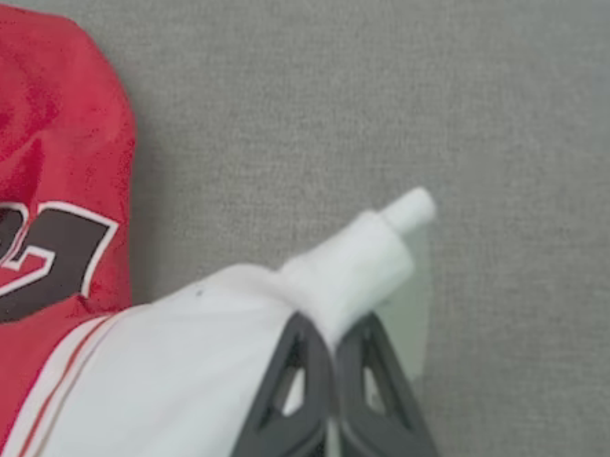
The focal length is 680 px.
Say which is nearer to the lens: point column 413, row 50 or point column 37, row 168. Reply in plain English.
Point column 37, row 168 is the nearer one.
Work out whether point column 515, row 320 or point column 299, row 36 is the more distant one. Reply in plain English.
Looks like point column 299, row 36.
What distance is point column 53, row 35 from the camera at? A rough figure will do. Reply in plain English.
The camera is 33 centimetres from point column 53, row 35.
